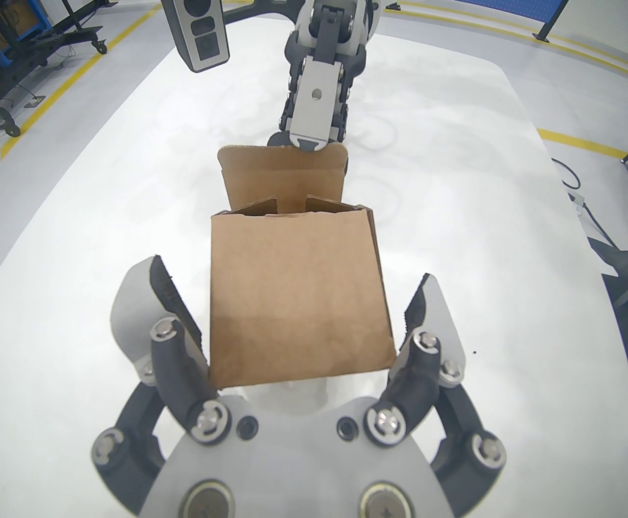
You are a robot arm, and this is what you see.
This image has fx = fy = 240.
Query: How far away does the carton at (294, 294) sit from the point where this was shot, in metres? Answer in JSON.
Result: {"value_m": 0.110}
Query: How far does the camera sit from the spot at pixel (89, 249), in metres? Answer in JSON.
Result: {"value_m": 0.204}
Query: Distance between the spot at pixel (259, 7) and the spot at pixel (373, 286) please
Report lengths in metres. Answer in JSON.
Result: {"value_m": 0.230}
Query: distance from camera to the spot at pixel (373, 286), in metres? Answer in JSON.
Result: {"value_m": 0.117}
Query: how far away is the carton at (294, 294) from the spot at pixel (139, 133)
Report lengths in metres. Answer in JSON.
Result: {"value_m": 0.305}
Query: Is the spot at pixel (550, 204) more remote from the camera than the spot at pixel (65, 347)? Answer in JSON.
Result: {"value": true}
